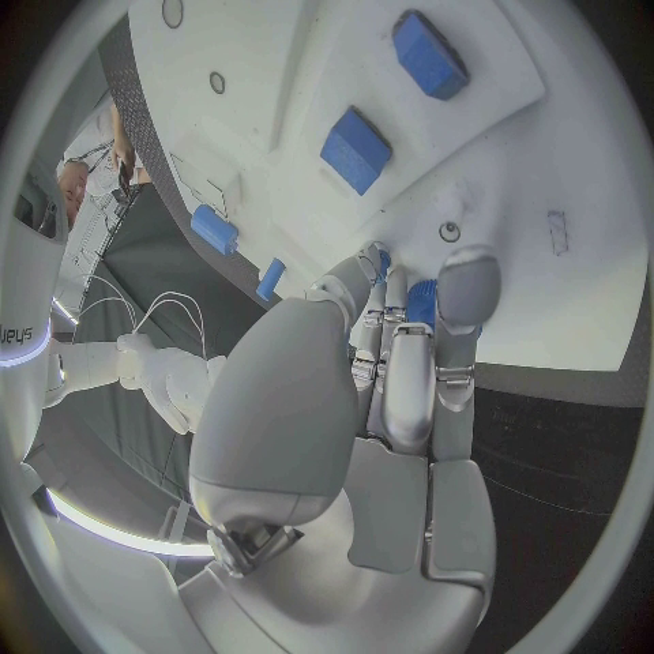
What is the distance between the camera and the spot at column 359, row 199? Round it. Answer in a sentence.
From where the picture was taken, the spot at column 359, row 199 is about 9 cm away.
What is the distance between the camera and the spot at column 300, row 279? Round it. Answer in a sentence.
From where the picture was taken, the spot at column 300, row 279 is about 22 cm away.
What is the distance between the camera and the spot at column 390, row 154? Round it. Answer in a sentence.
From where the picture was taken, the spot at column 390, row 154 is about 6 cm away.
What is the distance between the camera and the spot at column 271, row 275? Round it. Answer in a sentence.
From where the picture was taken, the spot at column 271, row 275 is about 19 cm away.
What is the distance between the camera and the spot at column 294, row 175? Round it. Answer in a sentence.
From where the picture was taken, the spot at column 294, row 175 is about 10 cm away.
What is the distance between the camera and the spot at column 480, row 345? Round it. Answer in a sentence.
From where the picture was taken, the spot at column 480, row 345 is about 13 cm away.
